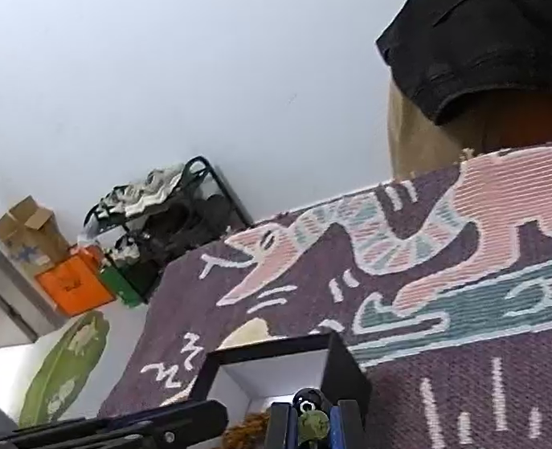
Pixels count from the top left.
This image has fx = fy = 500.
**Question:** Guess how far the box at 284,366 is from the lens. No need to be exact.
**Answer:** 0.33 metres

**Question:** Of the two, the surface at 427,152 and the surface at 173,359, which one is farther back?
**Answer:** The surface at 427,152

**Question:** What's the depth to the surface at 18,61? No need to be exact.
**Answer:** 1.90 metres

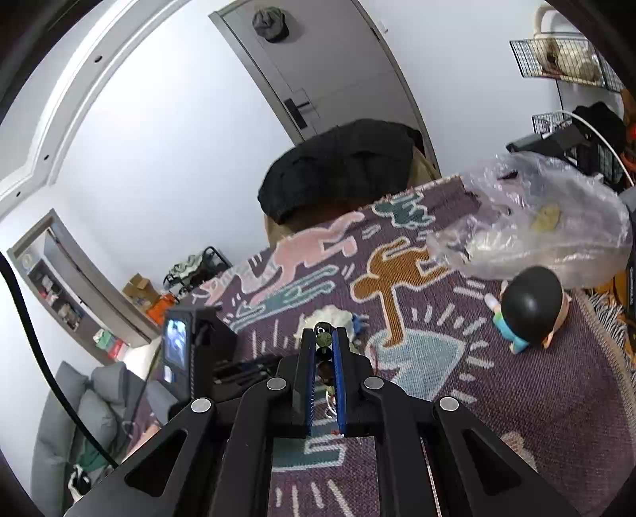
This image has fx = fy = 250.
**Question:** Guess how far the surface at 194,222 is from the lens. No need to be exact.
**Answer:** 1.80 metres

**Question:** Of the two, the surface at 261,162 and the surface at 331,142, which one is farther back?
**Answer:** The surface at 261,162

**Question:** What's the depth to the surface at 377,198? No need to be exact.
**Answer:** 0.59 metres

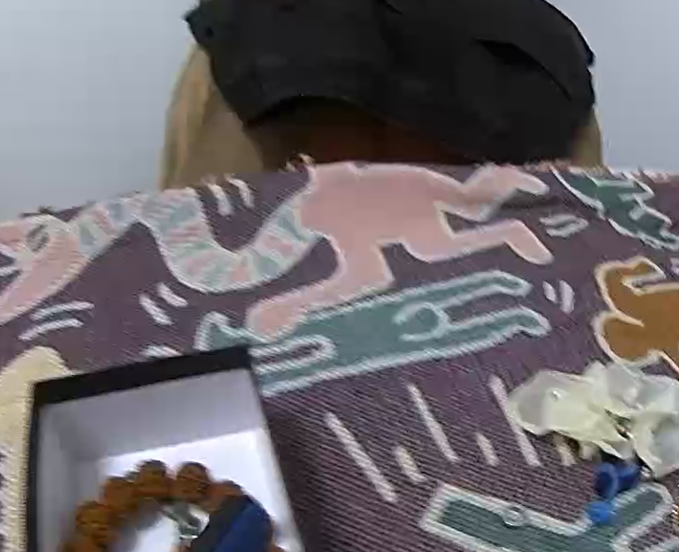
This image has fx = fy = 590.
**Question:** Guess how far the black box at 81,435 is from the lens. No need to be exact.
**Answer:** 0.26 metres

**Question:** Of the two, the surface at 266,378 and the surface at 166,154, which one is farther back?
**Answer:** The surface at 166,154

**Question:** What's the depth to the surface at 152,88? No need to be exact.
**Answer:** 1.56 metres

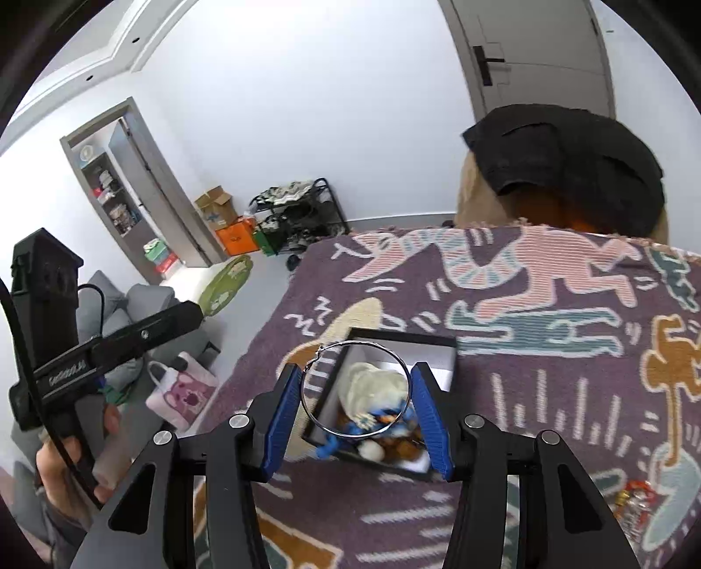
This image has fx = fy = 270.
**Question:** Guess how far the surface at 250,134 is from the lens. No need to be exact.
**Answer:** 1.58 metres

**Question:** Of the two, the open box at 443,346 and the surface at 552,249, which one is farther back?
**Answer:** The surface at 552,249

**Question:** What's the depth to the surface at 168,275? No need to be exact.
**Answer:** 2.95 metres

